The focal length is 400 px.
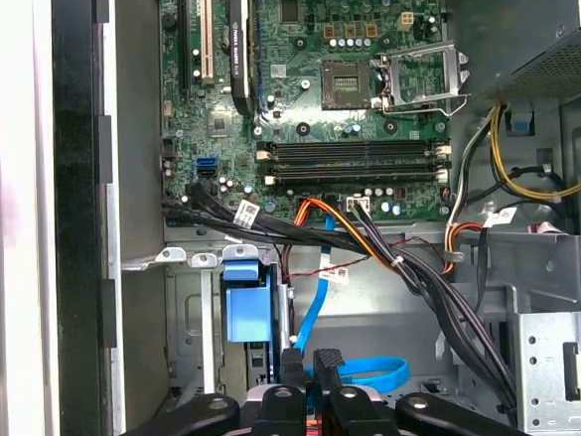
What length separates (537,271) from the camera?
0.23 m

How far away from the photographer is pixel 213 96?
1.109 ft

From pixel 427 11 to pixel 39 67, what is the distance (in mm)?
353

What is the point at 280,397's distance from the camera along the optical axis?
113 mm

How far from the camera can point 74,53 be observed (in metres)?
0.18

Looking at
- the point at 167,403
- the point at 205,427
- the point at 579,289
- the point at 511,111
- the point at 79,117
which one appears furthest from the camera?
the point at 511,111

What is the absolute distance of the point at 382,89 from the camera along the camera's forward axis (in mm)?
341

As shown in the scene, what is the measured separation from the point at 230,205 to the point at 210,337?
155 millimetres

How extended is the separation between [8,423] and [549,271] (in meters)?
0.45

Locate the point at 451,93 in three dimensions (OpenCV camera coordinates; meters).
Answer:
(0.131, -0.101, 0.320)

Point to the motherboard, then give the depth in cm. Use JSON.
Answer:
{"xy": [346, 123], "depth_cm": 34.0}

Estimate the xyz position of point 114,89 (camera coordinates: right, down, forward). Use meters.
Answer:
(-0.084, -0.061, 0.185)

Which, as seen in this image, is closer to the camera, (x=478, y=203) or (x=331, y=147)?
(x=331, y=147)

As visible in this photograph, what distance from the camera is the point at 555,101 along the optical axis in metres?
0.33

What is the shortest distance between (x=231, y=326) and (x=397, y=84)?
250 millimetres

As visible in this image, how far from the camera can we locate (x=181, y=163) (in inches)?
13.17

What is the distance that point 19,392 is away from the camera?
0.35m

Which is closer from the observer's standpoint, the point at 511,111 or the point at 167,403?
the point at 167,403
